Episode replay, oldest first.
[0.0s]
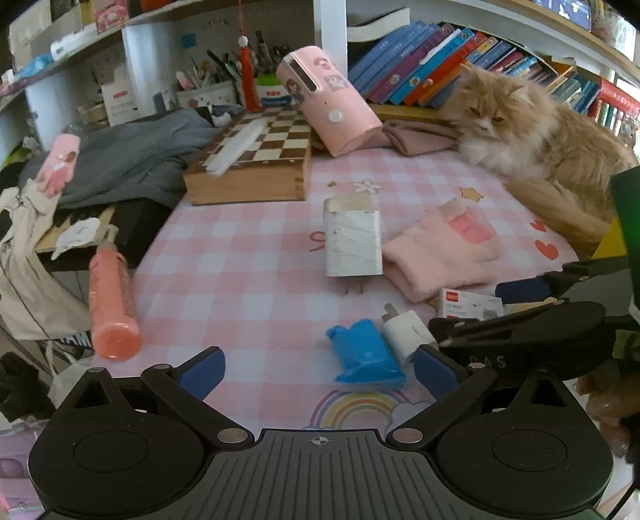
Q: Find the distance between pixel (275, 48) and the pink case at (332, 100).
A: roughly 38.1 cm
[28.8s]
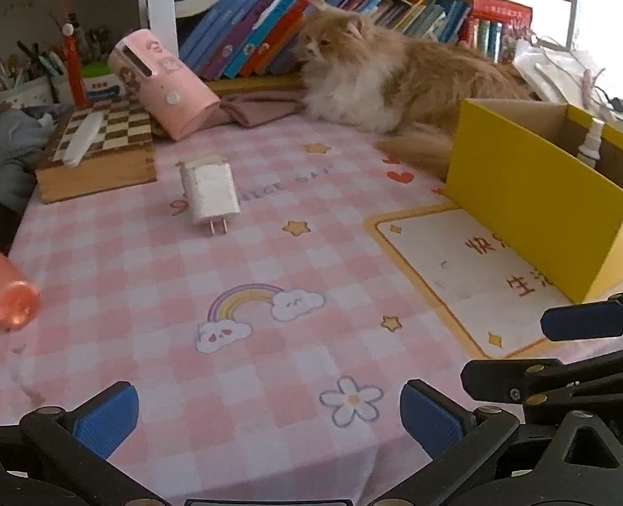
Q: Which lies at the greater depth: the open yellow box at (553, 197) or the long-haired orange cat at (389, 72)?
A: the long-haired orange cat
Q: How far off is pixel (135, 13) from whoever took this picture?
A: roughly 73.9 cm
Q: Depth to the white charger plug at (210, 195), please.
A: roughly 38.3 cm
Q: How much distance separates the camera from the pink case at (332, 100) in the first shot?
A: roughly 34.8 cm
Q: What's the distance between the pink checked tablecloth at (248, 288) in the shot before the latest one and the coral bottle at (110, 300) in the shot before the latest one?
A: roughly 11.9 cm
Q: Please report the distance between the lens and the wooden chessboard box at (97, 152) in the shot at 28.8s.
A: roughly 44.4 cm
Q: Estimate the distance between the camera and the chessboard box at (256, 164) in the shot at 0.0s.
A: roughly 31.2 cm
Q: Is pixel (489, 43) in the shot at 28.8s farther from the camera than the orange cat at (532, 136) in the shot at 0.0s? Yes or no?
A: yes
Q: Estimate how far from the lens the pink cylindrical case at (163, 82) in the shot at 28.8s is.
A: roughly 51.7 cm
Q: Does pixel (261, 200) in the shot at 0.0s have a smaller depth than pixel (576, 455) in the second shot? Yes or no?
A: no
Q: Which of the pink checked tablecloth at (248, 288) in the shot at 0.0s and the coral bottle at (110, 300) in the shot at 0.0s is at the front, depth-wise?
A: the coral bottle
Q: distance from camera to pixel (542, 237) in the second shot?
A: roughly 36.6 cm
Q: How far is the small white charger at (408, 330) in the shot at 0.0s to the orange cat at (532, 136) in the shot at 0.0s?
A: roughly 39.5 cm
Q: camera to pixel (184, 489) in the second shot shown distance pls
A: roughly 20.1 cm
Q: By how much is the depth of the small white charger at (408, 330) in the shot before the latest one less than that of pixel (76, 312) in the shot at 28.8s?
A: 11.4 cm
